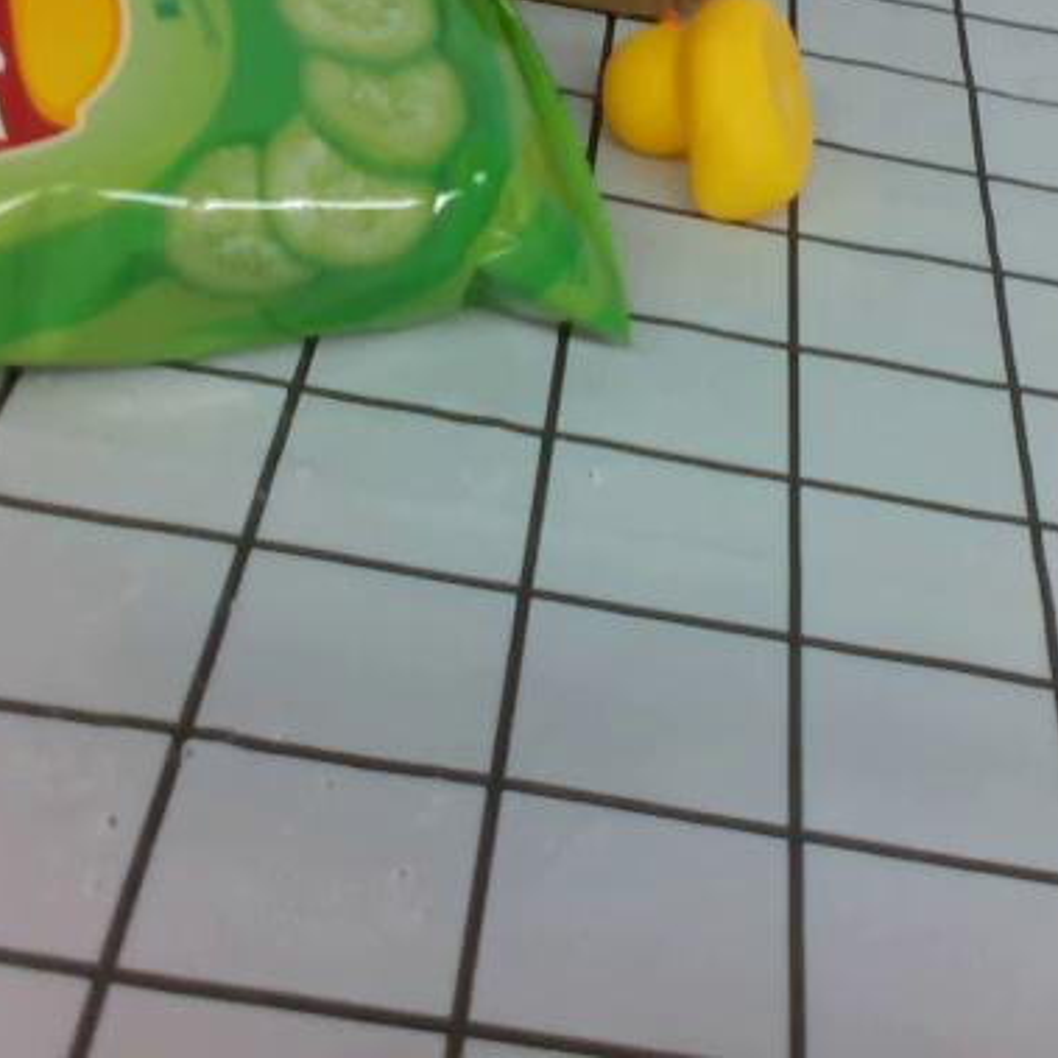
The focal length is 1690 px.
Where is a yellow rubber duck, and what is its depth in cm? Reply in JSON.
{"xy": [707, 87], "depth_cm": 36.7}
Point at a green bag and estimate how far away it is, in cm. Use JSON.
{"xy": [149, 73], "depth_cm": 29.0}
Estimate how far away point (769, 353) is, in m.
0.354
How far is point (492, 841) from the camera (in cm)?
25.8
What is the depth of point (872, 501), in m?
0.328
